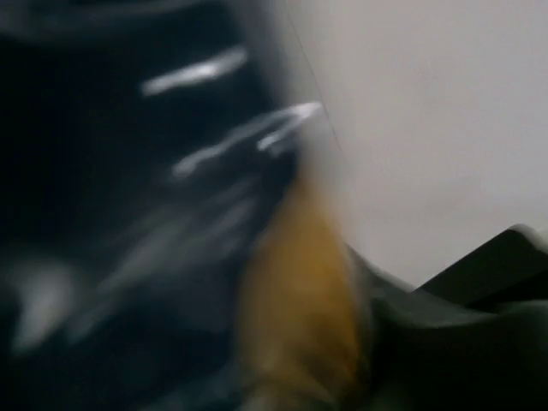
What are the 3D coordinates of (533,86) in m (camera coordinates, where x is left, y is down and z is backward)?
(-0.345, -0.167, -0.445)

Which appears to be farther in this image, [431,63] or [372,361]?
[431,63]

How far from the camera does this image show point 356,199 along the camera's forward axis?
0.599m

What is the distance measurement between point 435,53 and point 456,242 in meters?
0.299

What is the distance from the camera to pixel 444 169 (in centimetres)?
52.3

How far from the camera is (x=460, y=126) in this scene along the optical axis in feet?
1.616

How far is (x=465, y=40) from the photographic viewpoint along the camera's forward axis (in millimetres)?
450

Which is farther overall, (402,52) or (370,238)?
(370,238)

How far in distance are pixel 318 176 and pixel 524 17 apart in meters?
0.351

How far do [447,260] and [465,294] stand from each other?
482 mm

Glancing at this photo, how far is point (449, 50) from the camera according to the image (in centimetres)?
46.1

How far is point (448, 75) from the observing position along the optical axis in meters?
0.473

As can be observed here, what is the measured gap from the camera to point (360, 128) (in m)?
0.554

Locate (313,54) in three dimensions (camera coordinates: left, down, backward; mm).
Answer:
(-58, -243, -520)

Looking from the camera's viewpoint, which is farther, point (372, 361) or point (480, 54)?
point (480, 54)

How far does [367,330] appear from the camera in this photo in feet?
0.203

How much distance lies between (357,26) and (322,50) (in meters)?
0.060

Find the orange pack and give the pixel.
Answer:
[300,300]
